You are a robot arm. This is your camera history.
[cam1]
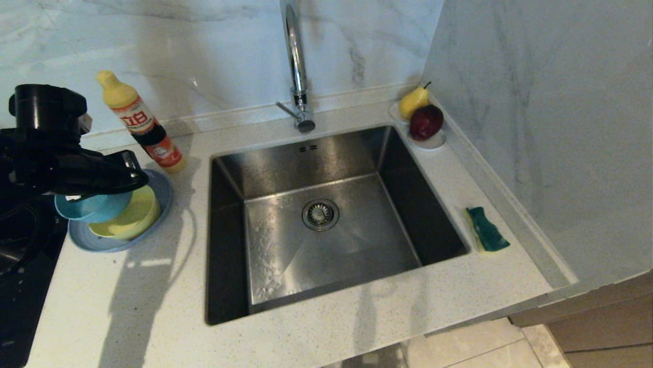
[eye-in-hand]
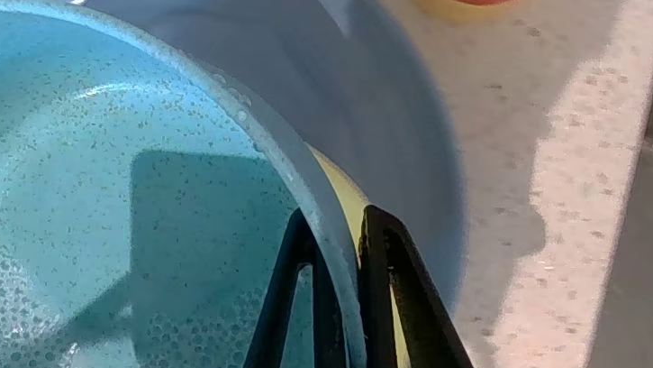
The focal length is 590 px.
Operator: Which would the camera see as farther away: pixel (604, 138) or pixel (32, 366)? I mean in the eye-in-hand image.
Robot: pixel (604, 138)
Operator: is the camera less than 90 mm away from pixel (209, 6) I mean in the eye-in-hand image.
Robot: No
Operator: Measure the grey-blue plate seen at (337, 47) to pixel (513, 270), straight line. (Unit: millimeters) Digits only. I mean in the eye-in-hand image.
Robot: 105
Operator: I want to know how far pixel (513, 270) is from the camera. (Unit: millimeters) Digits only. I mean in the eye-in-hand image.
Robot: 225
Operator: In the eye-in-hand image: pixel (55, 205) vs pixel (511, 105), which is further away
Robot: pixel (511, 105)
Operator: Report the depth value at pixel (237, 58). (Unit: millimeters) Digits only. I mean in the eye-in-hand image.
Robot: 218
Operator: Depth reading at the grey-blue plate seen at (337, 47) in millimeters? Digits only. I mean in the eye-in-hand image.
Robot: 220
